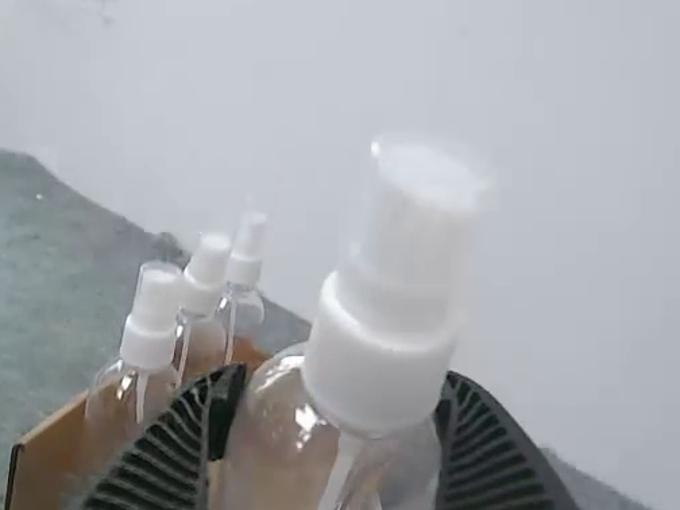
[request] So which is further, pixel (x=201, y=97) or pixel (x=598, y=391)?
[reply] Pixel (x=201, y=97)
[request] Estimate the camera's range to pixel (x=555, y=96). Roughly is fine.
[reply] 47 centimetres
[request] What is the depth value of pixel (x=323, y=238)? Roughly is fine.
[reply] 59 centimetres
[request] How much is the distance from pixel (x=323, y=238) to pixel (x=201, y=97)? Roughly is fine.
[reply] 19 centimetres
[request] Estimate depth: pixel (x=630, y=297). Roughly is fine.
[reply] 49 centimetres
